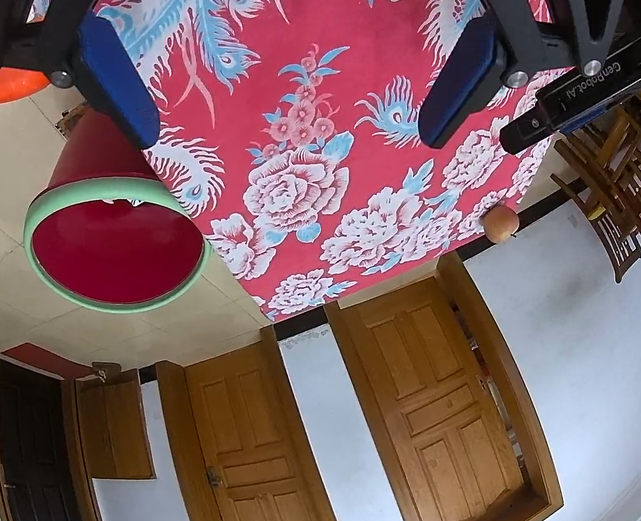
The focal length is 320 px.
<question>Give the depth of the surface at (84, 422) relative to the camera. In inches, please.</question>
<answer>About 71.8 inches</answer>
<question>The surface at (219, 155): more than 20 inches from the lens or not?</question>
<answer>No</answer>
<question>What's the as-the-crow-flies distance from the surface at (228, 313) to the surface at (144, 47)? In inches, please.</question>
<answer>About 67.3 inches</answer>
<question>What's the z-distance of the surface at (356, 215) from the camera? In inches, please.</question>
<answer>About 15.4 inches</answer>
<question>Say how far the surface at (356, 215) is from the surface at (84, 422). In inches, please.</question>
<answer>About 111.0 inches</answer>
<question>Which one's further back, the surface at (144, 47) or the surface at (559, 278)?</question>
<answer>The surface at (559, 278)</answer>
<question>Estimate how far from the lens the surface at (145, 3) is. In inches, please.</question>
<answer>About 4.8 inches</answer>
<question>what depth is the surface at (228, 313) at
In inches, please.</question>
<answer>About 68.7 inches</answer>
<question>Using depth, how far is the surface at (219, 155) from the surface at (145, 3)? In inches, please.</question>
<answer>About 5.6 inches</answer>
